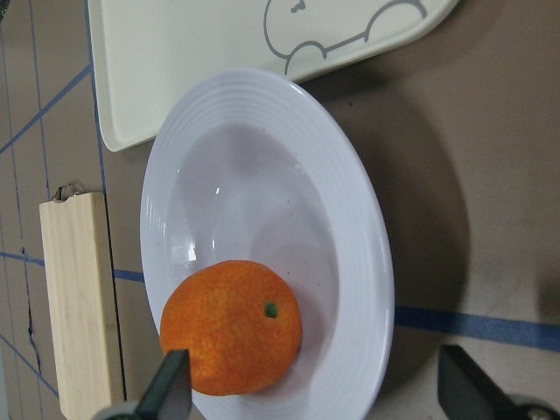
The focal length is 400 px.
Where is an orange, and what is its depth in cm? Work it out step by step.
Pixel: (232, 312)
Endpoints: (190, 276), (277, 380)
Size in pixels = sqrt((277 - 190)**2 + (380 - 276)**2) = 136 px
True size ~ 7.0 cm
Depth = focal length * true size / size in pixels = 400 * 7.0 / 136 = 20.6 cm
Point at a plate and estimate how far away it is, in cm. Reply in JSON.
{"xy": [255, 177], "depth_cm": 25.2}
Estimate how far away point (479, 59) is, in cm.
15.9
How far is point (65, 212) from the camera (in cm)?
52.5
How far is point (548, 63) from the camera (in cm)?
14.2
